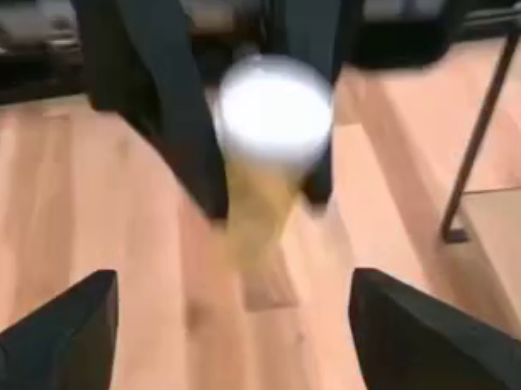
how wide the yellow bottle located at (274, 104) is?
About 2.1 centimeters.
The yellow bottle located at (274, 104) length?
About 5.0 centimeters.
